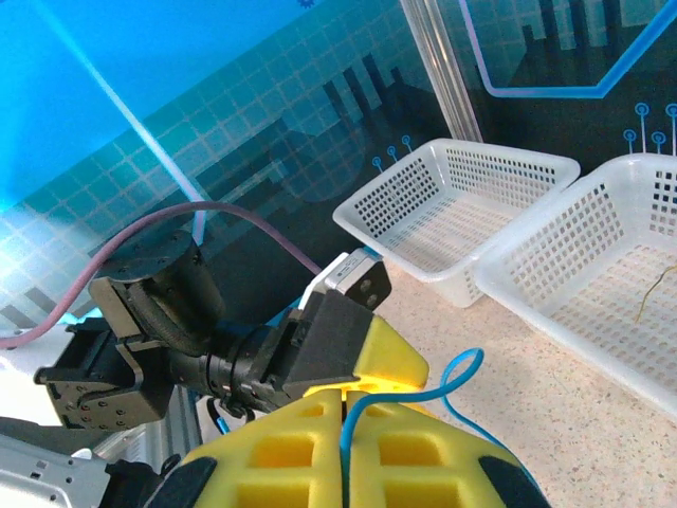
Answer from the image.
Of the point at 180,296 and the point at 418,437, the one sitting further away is the point at 180,296.
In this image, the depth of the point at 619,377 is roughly 313mm.
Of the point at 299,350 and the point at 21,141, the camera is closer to the point at 299,350.
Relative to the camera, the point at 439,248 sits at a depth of 706mm.
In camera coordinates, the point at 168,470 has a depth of 549mm.
